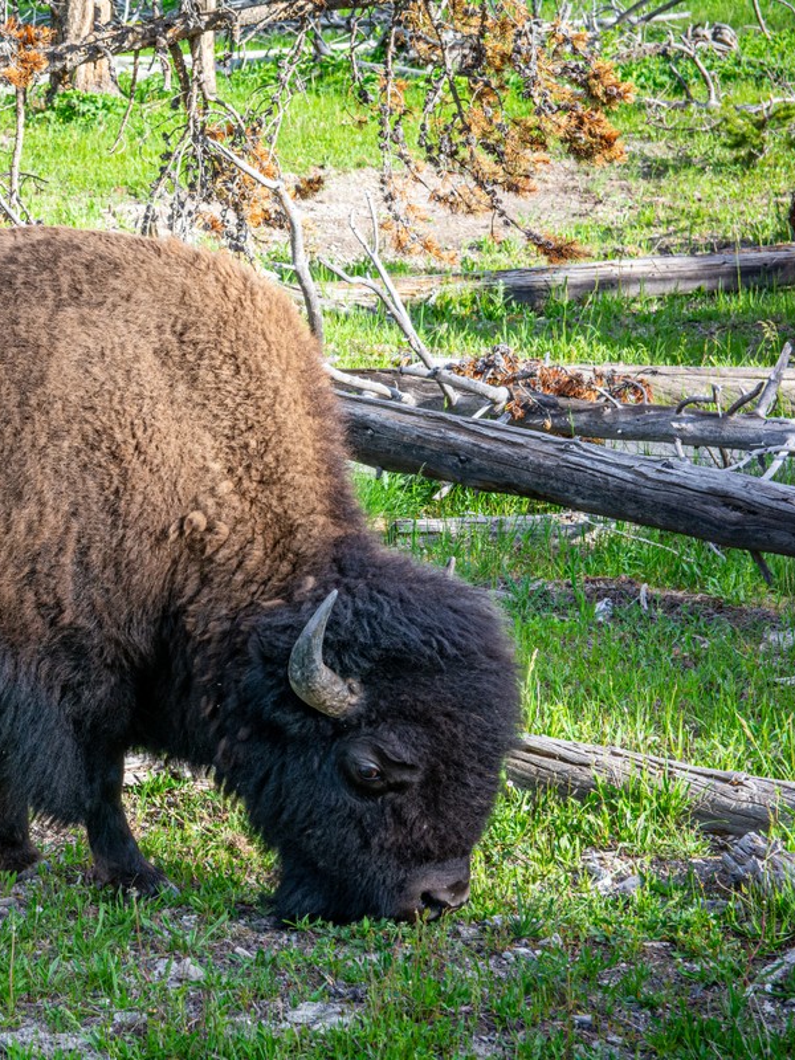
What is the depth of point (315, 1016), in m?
7.262
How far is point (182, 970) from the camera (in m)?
7.834
